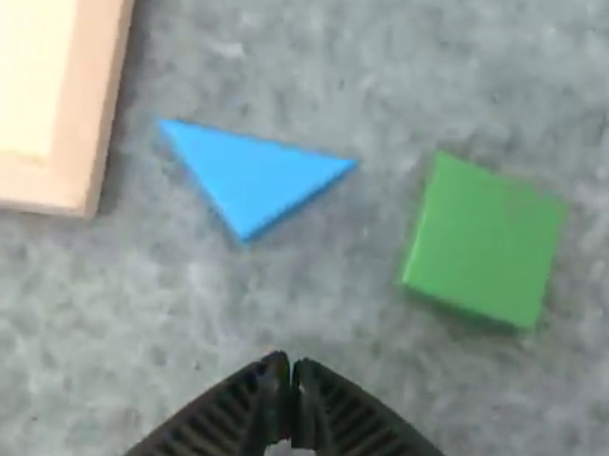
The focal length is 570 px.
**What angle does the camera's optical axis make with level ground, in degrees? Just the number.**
76

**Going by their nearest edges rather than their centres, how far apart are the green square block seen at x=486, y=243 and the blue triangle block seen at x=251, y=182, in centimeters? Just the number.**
1.8

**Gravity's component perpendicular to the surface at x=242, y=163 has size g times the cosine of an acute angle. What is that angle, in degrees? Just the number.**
1

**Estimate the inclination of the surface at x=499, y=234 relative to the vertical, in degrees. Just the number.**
90

